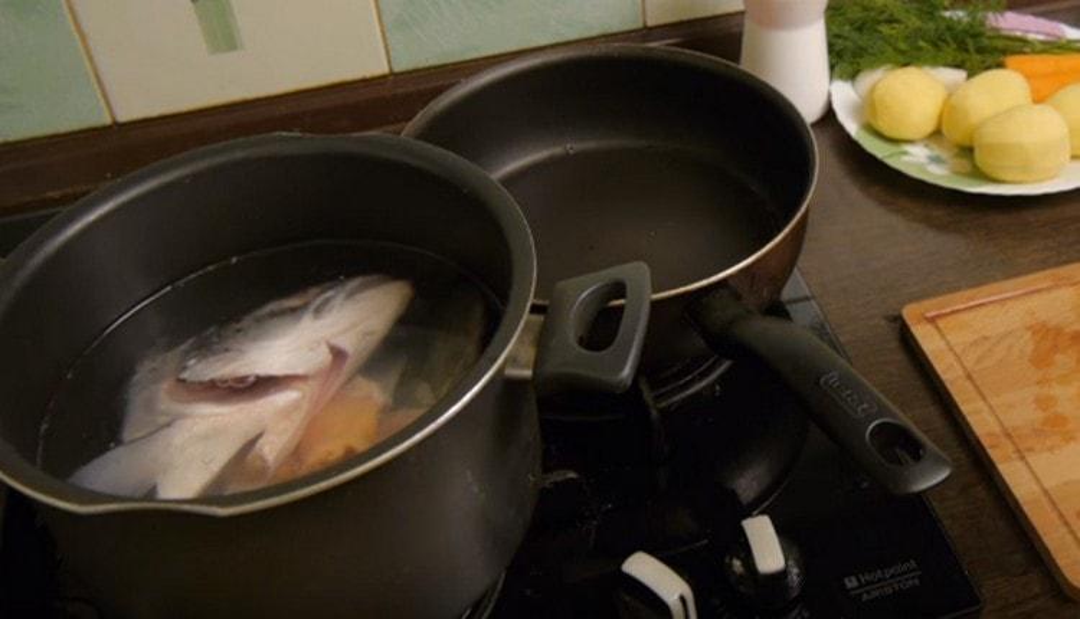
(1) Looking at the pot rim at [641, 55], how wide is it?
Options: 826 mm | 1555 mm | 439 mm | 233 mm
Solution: 233 mm
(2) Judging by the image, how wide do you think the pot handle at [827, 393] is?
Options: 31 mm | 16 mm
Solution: 31 mm
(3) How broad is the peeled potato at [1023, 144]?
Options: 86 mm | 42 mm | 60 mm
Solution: 60 mm
